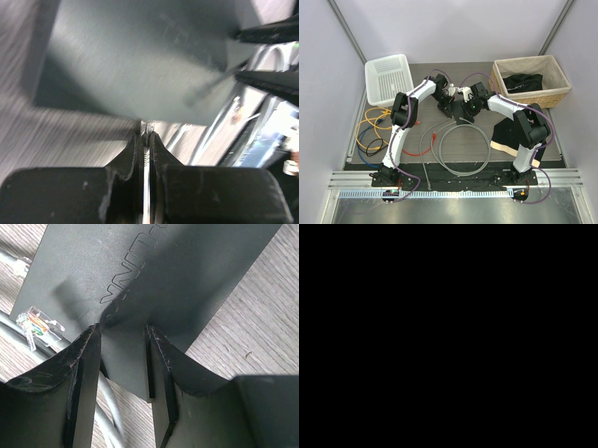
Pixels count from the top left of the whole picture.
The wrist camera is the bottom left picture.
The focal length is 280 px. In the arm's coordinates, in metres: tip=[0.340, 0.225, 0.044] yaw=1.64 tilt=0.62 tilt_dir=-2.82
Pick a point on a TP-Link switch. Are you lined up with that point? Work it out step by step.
TP-Link switch: at (182, 237)
Spot straight below the gripper: (123, 330)
Error right in the picture: about 0.030 m
Error up in the picture: about 0.052 m
Picture right, in the arm's axes = (cos(yaw), sin(yaw)) = (cos(1.64), sin(1.64)) = (-0.069, 0.998)
Picture up, in the arm's axes = (-sin(yaw), cos(yaw)) = (-0.998, -0.069)
Move = error right * picture right + error up * picture up = 0.030 * (-0.069, 0.998) + 0.052 * (-0.998, -0.069) = (-0.054, 0.026) m
Target = tip + move = (0.340, 0.225) + (-0.054, 0.026) = (0.286, 0.251) m
Distance to move = sqrt((-0.054)^2 + 0.026^2) = 0.060 m
Lined up (within 0.02 m)? 0.060 >= 0.02, so no
